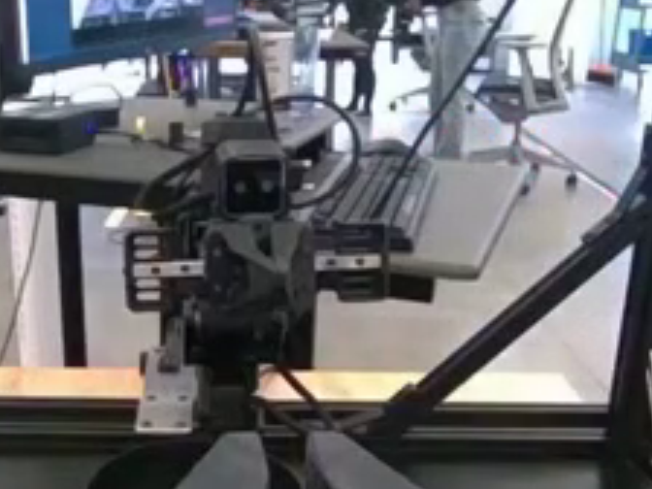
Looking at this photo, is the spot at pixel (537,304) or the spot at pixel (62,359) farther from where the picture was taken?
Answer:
The spot at pixel (62,359).
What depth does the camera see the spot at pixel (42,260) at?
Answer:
Around 187 centimeters.
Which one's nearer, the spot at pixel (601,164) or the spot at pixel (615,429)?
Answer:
The spot at pixel (615,429).
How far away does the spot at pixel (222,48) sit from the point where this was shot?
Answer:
Around 178 centimeters.
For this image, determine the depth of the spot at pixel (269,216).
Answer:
Around 68 centimeters.
